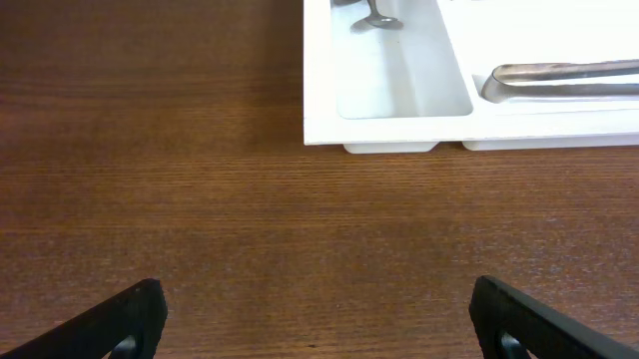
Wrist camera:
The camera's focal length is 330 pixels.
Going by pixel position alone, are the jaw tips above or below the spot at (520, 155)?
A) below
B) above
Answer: A
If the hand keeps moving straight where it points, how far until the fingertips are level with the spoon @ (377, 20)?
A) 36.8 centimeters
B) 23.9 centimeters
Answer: B
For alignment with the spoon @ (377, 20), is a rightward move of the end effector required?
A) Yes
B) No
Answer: A
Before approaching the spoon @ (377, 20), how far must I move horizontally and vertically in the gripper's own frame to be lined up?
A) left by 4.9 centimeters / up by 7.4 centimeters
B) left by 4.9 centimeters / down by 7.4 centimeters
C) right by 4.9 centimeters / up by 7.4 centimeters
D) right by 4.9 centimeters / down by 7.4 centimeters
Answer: C
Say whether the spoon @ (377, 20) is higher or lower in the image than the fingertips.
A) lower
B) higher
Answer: B
